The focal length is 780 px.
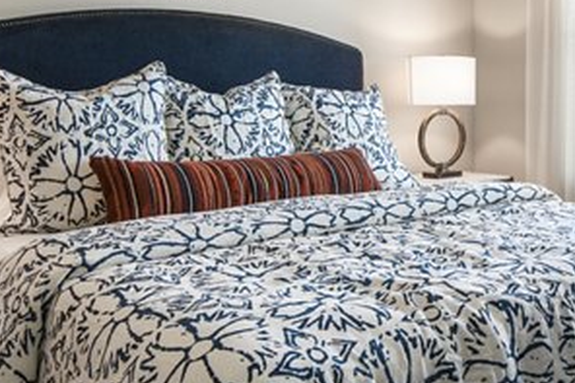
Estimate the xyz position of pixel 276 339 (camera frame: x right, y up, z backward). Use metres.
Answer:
(-0.02, -0.25, -1.38)

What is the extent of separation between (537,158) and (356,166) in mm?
1547

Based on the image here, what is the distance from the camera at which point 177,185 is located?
2536 millimetres

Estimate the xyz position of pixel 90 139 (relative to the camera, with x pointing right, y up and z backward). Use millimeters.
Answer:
(-623, 172, -2609)

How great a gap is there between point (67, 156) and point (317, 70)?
59.0 inches

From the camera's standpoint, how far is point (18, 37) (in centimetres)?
297

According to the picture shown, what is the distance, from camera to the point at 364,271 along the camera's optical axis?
1.78 m

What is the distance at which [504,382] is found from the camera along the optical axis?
154 cm

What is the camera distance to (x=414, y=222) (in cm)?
238

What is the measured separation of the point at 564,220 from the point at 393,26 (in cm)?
205

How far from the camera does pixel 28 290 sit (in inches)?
74.3

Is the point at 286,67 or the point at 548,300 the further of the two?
the point at 286,67

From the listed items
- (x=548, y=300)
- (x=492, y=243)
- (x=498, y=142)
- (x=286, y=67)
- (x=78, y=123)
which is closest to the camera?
(x=548, y=300)

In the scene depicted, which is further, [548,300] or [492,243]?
[492,243]

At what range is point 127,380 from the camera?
146 centimetres

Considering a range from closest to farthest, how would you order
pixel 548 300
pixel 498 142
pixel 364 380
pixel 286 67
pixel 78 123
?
1. pixel 364 380
2. pixel 548 300
3. pixel 78 123
4. pixel 286 67
5. pixel 498 142

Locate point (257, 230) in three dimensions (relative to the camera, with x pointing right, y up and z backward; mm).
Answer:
(-76, -101, -2130)

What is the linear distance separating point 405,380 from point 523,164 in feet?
10.00

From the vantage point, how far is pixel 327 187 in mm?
2781

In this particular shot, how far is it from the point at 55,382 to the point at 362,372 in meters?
0.74

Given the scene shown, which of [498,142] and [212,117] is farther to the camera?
[498,142]

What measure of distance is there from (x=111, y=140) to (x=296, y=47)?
1.29 metres

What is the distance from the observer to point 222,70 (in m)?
3.43
